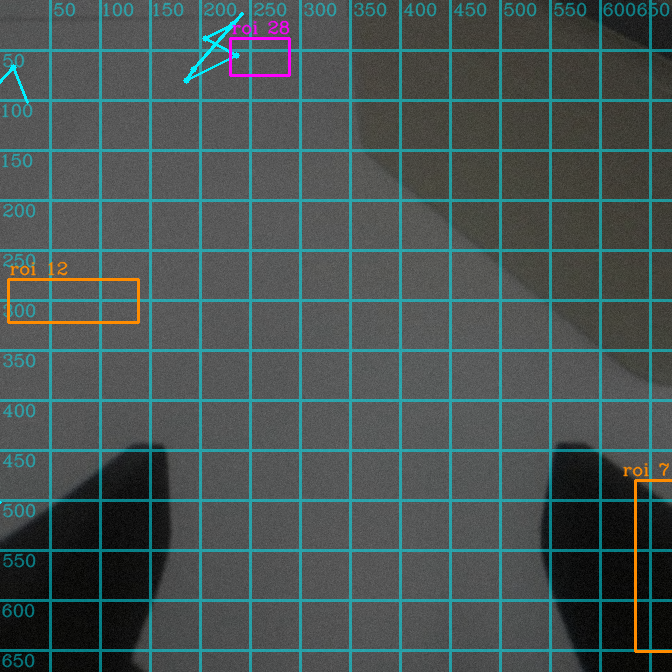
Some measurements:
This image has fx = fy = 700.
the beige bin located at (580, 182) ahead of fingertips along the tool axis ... 263 millimeters
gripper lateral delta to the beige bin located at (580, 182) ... 122 millimeters to the right
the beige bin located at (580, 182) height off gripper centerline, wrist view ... 4 millimeters up
